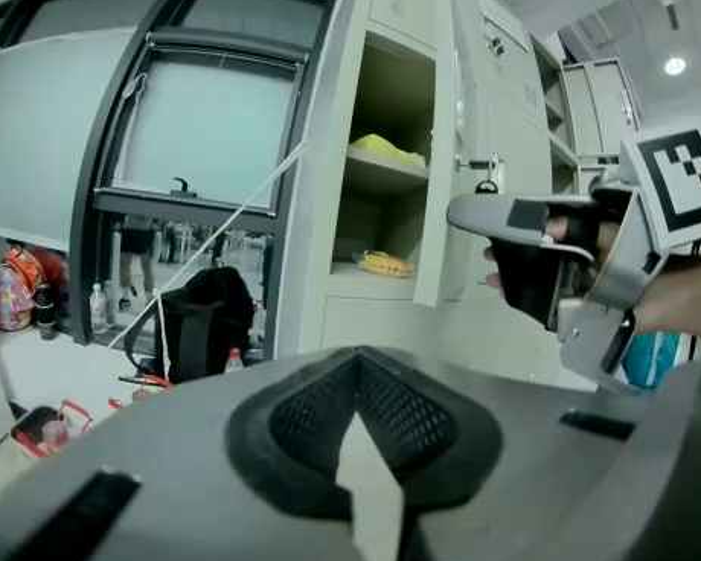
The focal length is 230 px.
how far away is pixel (x=325, y=147) from the camera in this shot
Measure in mm. Format: JSON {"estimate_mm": 283}
Tell me if pixel (x=179, y=80) is beyond 380 millimetres from the camera. Format: JSON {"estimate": true}
Is it pixel (x=540, y=64) or pixel (x=403, y=48) that's closer to the camera? Format: JSON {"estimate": "pixel (x=403, y=48)"}
What's the camera depth reading for pixel (x=555, y=224) in mm? Format: JSON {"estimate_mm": 109}
Given pixel (x=218, y=169) and pixel (x=332, y=234), return the one closer to the camera. Format: JSON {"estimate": "pixel (x=332, y=234)"}
